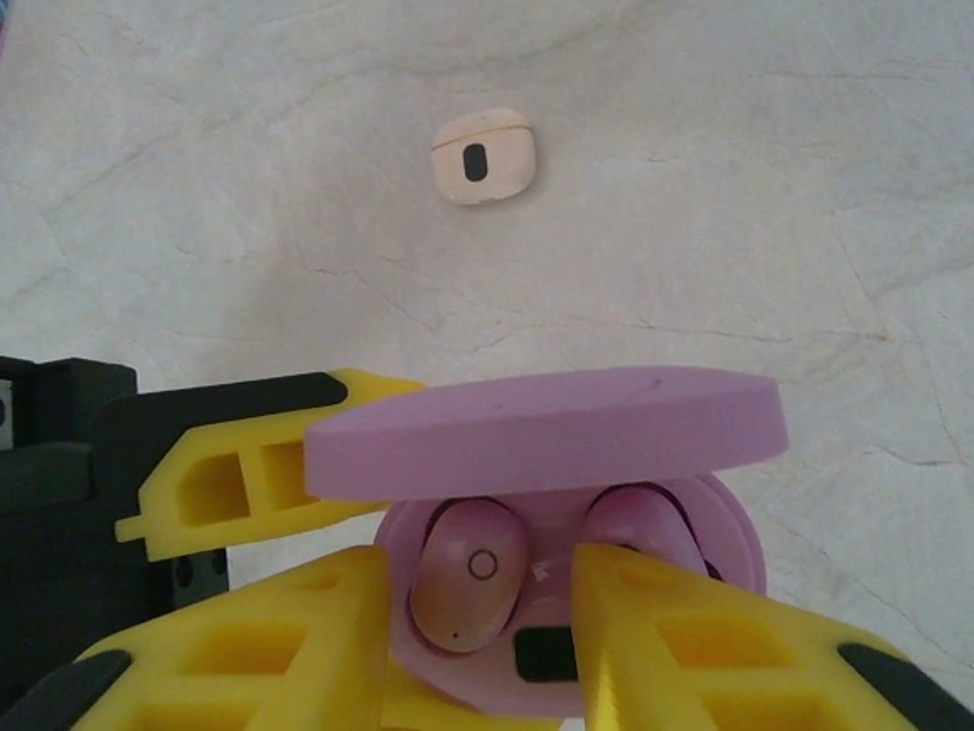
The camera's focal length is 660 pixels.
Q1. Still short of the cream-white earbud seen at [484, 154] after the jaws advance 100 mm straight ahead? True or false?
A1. true

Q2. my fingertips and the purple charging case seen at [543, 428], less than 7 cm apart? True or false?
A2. true

